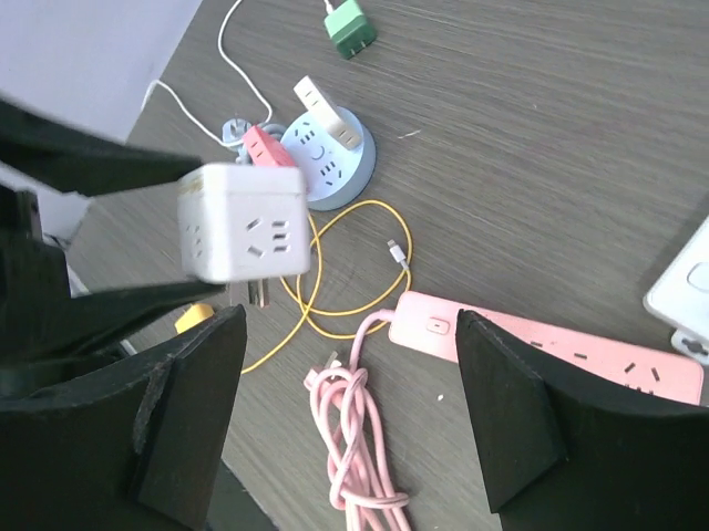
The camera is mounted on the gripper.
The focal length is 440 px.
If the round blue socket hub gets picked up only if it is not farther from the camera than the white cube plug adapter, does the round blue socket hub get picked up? No.
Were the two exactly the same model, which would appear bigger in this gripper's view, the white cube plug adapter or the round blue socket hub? The white cube plug adapter.
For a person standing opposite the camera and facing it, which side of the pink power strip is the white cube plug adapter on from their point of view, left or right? Right.
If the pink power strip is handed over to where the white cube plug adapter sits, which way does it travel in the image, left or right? Left.
